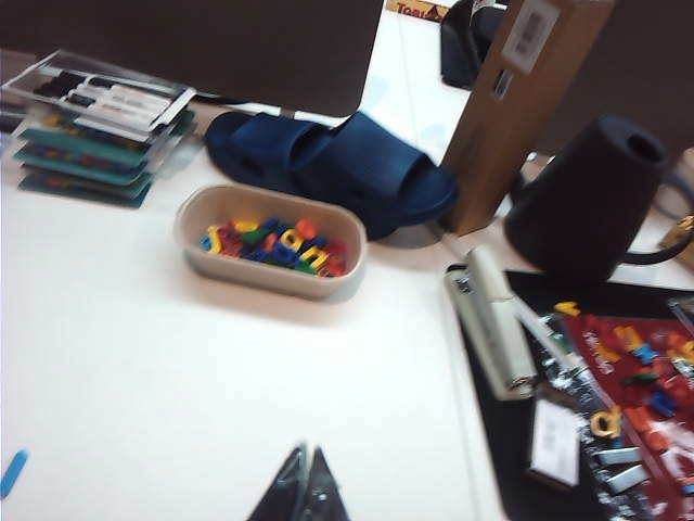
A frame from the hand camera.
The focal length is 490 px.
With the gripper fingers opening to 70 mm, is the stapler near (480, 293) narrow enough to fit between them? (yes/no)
Yes
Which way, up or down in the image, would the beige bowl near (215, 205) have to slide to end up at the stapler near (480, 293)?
down
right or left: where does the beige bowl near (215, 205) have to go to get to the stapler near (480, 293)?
right
